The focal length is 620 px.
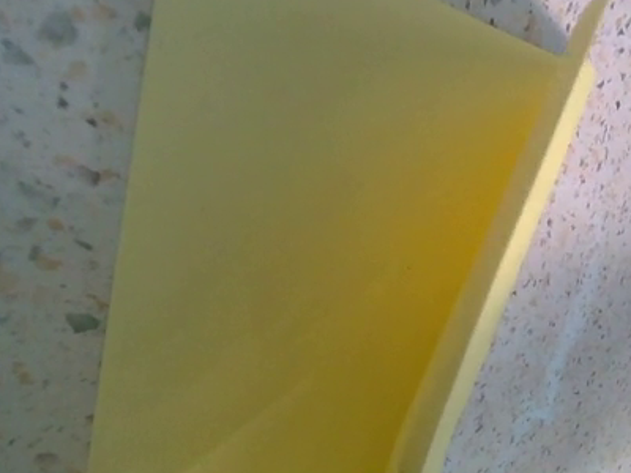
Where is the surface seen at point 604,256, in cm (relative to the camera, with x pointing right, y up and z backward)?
(9.2, -0.6, -18.6)

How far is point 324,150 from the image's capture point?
9.8 cm

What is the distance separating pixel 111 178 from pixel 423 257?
6.5 centimetres

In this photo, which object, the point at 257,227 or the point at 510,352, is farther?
the point at 510,352

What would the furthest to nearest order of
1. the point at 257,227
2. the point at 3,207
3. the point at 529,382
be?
1. the point at 529,382
2. the point at 257,227
3. the point at 3,207

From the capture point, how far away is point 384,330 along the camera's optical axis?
0.122 metres

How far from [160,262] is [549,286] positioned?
119 millimetres

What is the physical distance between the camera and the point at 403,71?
103 millimetres

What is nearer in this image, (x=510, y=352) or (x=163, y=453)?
(x=163, y=453)

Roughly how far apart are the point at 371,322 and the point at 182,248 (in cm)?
4.5

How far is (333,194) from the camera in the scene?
0.334 feet

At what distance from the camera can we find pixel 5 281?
2.93 inches

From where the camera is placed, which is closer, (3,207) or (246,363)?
(3,207)

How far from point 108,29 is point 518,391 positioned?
0.496 feet

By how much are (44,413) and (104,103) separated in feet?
0.133

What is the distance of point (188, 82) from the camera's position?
3.18 inches

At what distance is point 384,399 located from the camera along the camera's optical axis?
0.130m

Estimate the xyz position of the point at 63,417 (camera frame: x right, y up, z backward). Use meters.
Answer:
(-0.033, -0.024, -0.084)

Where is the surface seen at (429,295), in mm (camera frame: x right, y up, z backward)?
(24, -13, -128)

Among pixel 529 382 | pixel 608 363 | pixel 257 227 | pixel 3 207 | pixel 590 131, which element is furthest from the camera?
pixel 608 363

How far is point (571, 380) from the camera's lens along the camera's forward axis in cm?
20.5

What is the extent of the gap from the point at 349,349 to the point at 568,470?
0.173 meters

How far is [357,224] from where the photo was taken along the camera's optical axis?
0.352 ft
